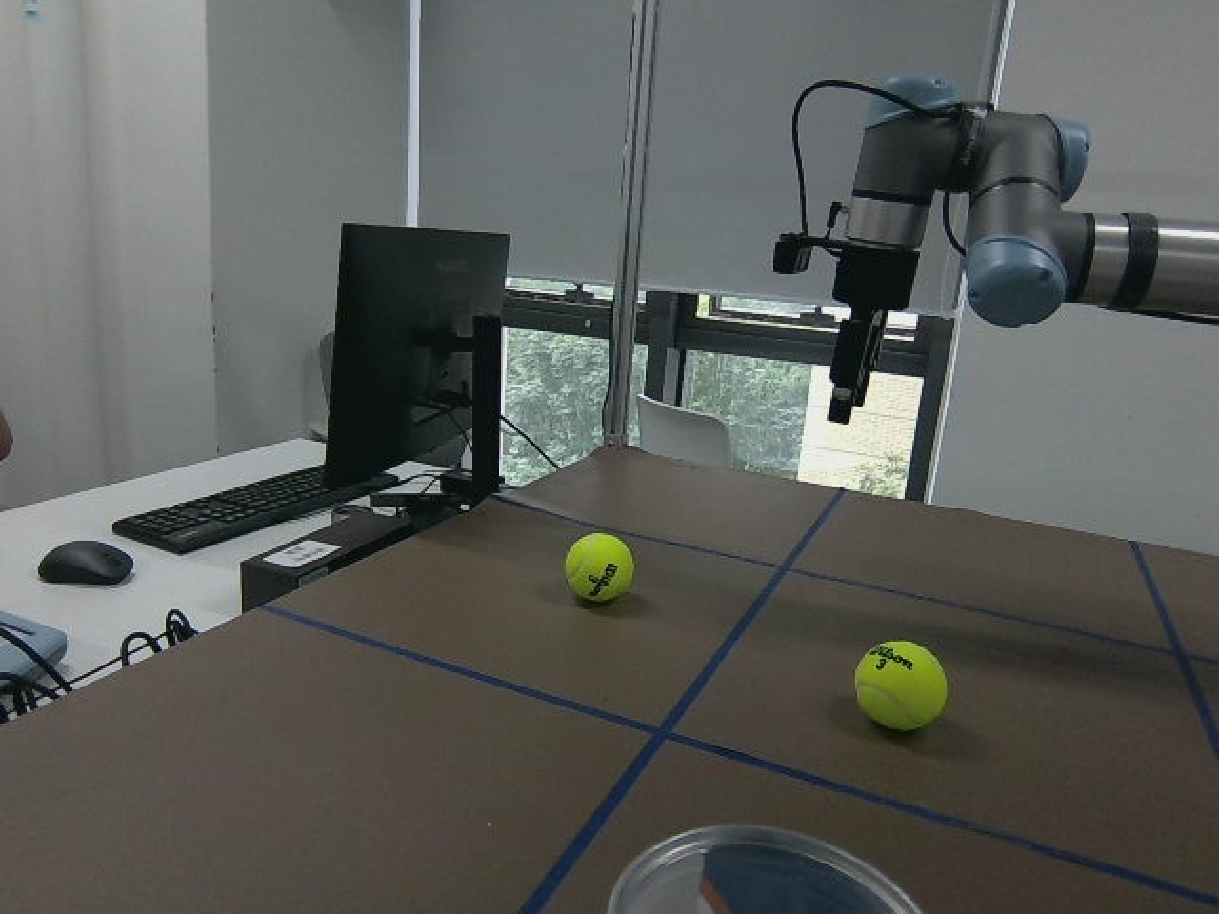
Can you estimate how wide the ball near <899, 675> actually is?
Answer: 0.068 m
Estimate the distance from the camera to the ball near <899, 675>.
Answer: 0.667 m
